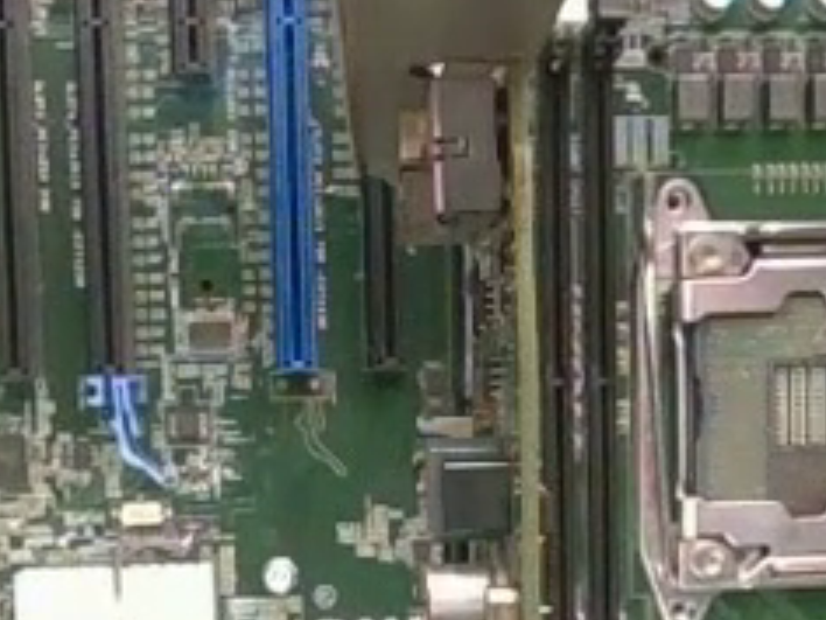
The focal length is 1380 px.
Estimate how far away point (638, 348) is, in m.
0.313
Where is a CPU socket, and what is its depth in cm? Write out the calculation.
Location: (796, 341)
Endpoints: (795, 223), (801, 588)
Apparent size = √((801 − 795)² + (588 − 223)²) = 365 px
Physical size ≈ 8.3 cm
Depth = focal length × physical size ÷ apparent size = 1380 × 8.3 ÷ 365 = 31.4 cm
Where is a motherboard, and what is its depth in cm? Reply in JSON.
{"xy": [173, 411], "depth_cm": 31.0}
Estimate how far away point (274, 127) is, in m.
0.300
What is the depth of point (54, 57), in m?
0.302
